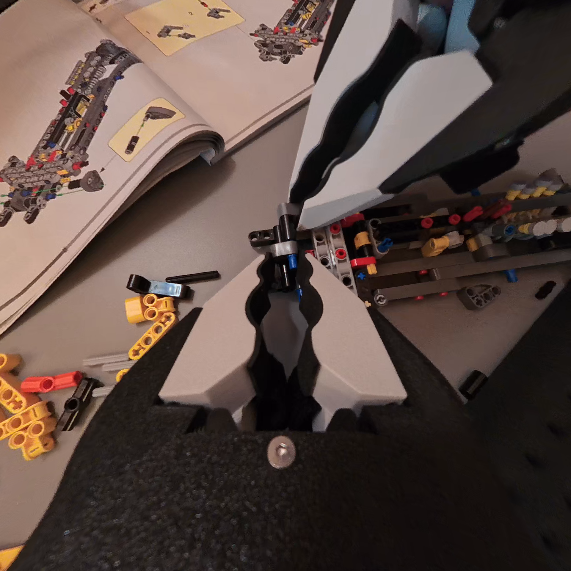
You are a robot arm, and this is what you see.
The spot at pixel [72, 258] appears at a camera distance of 136mm.
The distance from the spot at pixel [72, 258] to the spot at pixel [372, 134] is 166mm.
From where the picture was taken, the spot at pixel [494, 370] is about 148mm away.
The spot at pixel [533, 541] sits 110mm from the camera.
